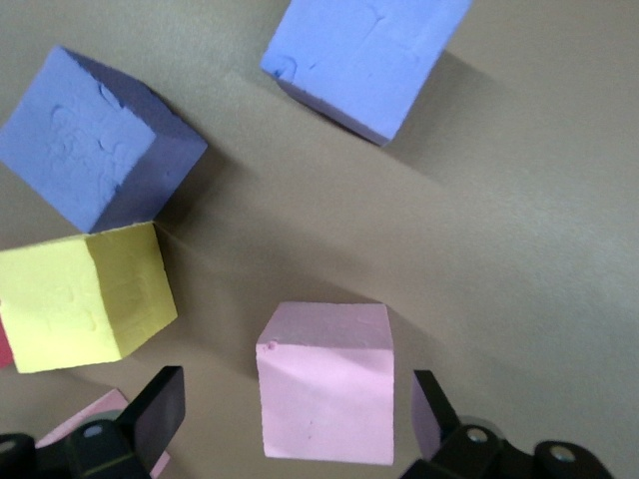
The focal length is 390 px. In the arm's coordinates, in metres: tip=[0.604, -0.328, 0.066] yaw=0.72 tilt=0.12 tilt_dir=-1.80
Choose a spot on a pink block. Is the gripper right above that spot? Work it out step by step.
Pink block: pixel (325, 385)
Going straight down, the gripper lands at: (302, 378)
Gap right in the image ≈ 0.012 m
Gap up in the image ≈ -0.003 m
Image right, in the arm's axes = (cos(yaw), sin(yaw)) = (cos(0.72), sin(0.72)) = (0.752, 0.659)
Image up, in the arm's axes = (-sin(yaw), cos(yaw)) = (-0.659, 0.752)
Move = gap right × image right + gap up × image up = 0.012 × (0.752, 0.659) + (-0.003) × (-0.659, 0.752) = (0.011, 0.006) m
New position = tip + move = (0.604, -0.328) + (0.011, 0.006) = (0.615, -0.322) m
Distance to move = √(0.011² + 0.006²) = 0.013 m
Lined up (within 0.02 m)? 0.013 < 0.02, so yes
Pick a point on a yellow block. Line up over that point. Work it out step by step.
Yellow block: pixel (85, 298)
Going straight down, the gripper lands at: (302, 378)
Gap right in the image ≈ -0.104 m
Gap up in the image ≈ 0.035 m
Image right, in the arm's axes = (cos(yaw), sin(yaw)) = (cos(0.72), sin(0.72)) = (0.752, 0.659)
Image up, in the arm's axes = (-sin(yaw), cos(yaw)) = (-0.659, 0.752)
Move = gap right × image right + gap up × image up = -0.104 × (0.752, 0.659) + 0.035 × (-0.659, 0.752) = (-0.101, -0.042) m
New position = tip + move = (0.604, -0.328) + (-0.101, -0.042) = (0.503, -0.370) m
Distance to move = √((-0.101)² + (-0.042)²) = 0.109 m
Lined up before the move (within 0.02 m)? 0.109 ≥ 0.02, so no
